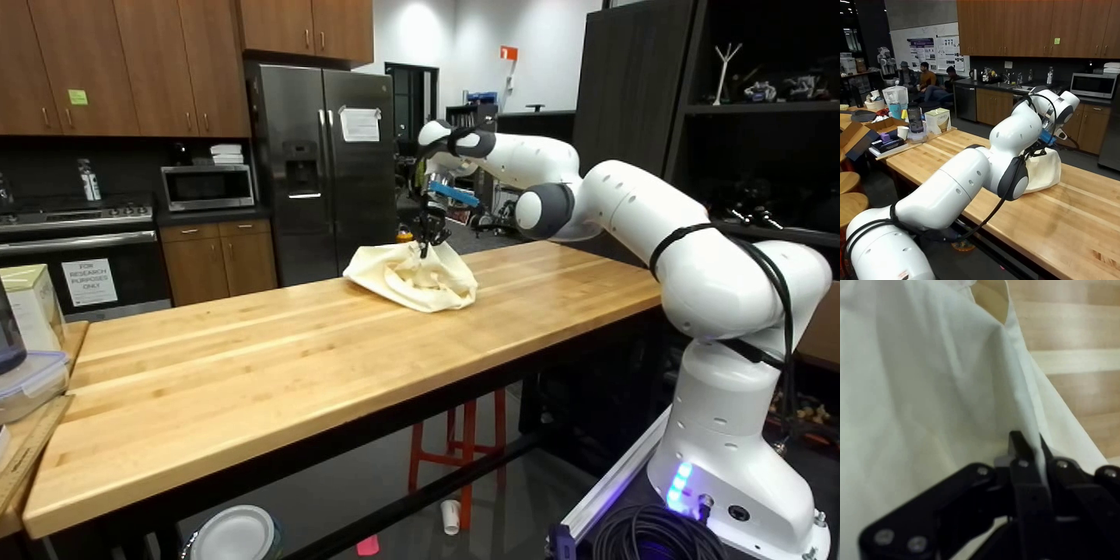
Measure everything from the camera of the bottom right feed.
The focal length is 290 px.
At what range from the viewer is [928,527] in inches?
3.44

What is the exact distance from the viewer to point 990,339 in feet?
0.636

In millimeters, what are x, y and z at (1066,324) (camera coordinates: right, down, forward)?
(96, -106, 318)

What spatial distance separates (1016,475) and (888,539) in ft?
0.181

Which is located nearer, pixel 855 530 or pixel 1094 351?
pixel 855 530

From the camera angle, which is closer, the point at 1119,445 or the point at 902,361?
the point at 902,361

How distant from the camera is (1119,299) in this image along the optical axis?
13.84 inches

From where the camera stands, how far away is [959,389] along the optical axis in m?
0.205

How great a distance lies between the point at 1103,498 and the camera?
9.7cm

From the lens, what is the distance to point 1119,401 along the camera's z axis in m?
0.349

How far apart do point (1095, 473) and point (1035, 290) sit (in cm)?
24.1

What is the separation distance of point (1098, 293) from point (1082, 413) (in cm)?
14.4

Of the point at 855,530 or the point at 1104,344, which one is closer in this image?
the point at 855,530

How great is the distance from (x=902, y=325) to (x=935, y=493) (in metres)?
0.144

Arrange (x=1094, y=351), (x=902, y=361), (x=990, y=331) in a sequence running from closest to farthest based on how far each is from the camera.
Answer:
(x=990, y=331) → (x=902, y=361) → (x=1094, y=351)

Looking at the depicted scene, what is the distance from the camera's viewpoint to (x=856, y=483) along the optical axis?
216 millimetres

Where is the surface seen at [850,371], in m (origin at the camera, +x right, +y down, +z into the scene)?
(-0.098, -0.037, 0.213)

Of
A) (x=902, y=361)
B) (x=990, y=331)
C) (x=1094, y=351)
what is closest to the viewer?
(x=990, y=331)

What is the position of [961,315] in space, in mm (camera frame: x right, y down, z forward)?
(-13, -71, 193)

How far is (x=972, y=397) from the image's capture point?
0.663 ft

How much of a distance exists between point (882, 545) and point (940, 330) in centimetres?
15.2

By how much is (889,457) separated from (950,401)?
0.219 ft

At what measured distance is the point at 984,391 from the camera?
199 millimetres
